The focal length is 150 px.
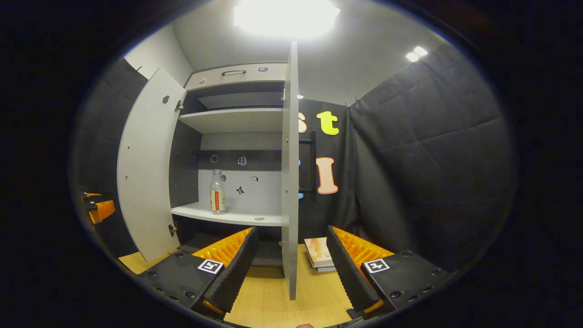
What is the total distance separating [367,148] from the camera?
1011mm

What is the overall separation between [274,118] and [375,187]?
857mm

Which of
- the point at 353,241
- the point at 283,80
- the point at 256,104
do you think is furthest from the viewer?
the point at 256,104

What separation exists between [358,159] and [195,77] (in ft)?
4.357

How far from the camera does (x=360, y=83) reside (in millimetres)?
1213

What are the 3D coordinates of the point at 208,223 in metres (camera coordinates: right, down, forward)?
(-0.485, 0.389, 0.673)

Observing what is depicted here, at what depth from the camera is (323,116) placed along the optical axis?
119.4 cm

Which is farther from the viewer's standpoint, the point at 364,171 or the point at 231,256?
the point at 364,171

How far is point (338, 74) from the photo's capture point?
1.226 m

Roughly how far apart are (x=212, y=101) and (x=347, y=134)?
3.618 feet

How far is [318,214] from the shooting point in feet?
3.198

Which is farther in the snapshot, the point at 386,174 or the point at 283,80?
the point at 386,174

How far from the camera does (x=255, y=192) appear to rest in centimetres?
76.5

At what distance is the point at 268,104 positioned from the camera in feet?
2.473

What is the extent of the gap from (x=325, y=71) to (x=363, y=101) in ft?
2.035

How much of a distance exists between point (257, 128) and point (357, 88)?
1288mm

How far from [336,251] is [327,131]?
117.1cm

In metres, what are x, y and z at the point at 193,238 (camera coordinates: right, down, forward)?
(-0.506, 0.431, 0.520)

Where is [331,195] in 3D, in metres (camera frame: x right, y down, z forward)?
(0.309, 0.258, 1.029)

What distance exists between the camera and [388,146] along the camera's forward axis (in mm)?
802

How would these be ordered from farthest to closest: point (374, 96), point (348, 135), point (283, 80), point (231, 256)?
1. point (348, 135)
2. point (374, 96)
3. point (283, 80)
4. point (231, 256)

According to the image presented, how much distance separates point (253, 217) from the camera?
498 millimetres
